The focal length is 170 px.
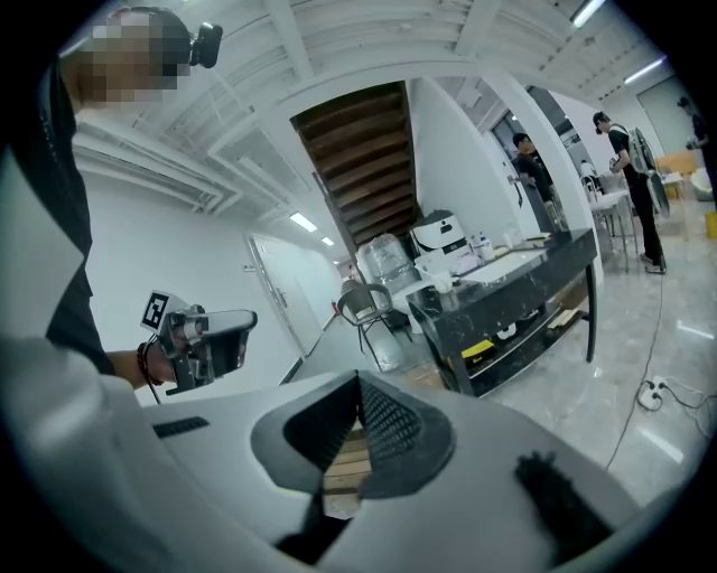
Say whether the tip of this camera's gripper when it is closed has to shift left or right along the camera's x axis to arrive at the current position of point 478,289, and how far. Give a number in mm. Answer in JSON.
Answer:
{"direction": "right", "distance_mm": 450}

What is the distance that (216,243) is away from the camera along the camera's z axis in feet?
5.084

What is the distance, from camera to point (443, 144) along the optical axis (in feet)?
4.672

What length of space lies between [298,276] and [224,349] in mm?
3263

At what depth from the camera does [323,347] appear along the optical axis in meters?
2.529

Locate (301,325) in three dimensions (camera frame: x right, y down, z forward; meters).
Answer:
(-0.935, 0.630, 2.584)

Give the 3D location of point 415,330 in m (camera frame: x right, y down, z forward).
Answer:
(0.558, 0.461, 1.657)

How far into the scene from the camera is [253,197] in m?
1.944

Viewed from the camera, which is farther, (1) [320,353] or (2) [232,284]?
(1) [320,353]

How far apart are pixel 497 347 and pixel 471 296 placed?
0.597 meters

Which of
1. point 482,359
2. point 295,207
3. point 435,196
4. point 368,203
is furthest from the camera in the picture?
point 295,207

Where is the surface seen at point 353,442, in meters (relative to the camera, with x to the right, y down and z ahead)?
(-0.041, 0.914, 0.775)

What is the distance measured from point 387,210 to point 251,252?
2.211 m

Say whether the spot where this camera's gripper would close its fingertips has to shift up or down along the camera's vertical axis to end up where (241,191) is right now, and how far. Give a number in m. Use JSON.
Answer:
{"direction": "up", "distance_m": 1.126}

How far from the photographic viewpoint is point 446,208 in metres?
1.998

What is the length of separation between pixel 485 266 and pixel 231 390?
2007 mm

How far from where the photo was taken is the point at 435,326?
1.647ft

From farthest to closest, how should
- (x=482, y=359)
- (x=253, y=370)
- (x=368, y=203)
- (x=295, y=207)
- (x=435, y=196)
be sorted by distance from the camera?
1. (x=295, y=207)
2. (x=368, y=203)
3. (x=435, y=196)
4. (x=253, y=370)
5. (x=482, y=359)

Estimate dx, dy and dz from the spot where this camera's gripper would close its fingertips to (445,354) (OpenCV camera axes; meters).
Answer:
(0.291, 0.177, 0.405)

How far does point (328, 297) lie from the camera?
179.28 inches

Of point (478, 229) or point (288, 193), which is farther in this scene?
point (288, 193)

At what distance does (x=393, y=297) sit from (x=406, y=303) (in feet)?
0.547

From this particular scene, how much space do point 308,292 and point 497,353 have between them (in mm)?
3295

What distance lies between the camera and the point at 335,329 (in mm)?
3232

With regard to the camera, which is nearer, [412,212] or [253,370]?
[253,370]

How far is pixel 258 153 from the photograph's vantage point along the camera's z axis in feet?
4.660

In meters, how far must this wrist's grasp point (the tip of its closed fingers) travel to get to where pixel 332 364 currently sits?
1.988
